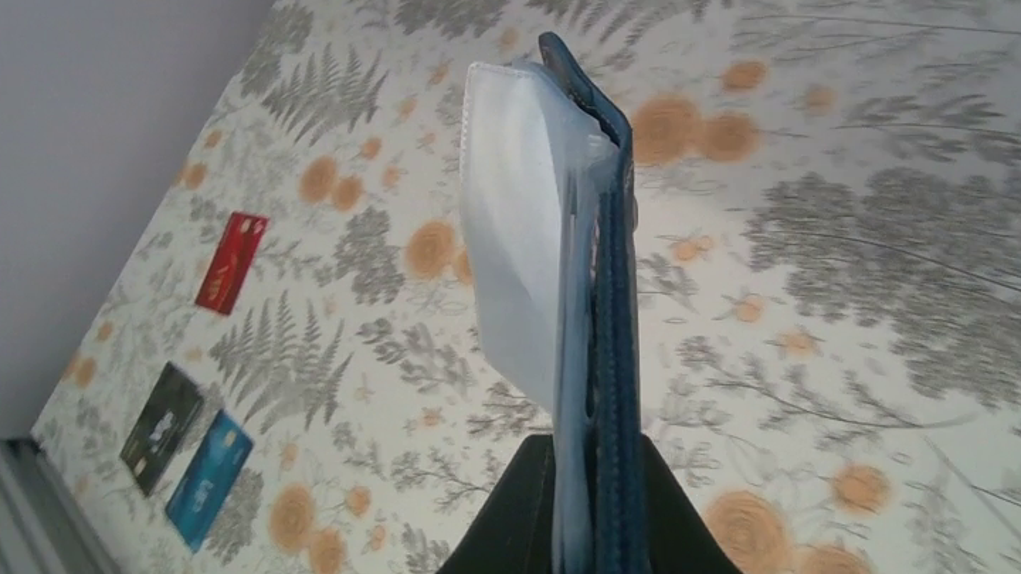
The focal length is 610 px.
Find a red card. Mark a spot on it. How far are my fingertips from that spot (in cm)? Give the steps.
Where the fingertips would meet: at (594, 467), depth ≈ 9.5 cm
Red card: at (243, 231), depth ≈ 51.2 cm
Ahead = object depth - fingertip depth = 51.2 - 9.5 = 41.7 cm
Right of the fingertips ≈ -28.9 cm
Down from the fingertips ≈ -5.0 cm
Distance = sqrt(ahead^2 + right^2 + down^2) = sqrt(41.7^2 + (-28.9)^2 + (-5.0)^2) = 51.0 cm
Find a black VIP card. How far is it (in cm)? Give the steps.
Pixel: (172, 404)
Edges: (135, 477), (187, 377)
Apparent span = sqrt((187 - 135)^2 + (477 - 377)^2) = 113 px
Real span ≈ 8.7 cm
Distance from the camera = focal length * real span / apparent span = 610 * 8.7 / 113 = 47.0 cm
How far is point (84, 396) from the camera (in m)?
0.543
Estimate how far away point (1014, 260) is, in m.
0.260
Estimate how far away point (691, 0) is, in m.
0.379
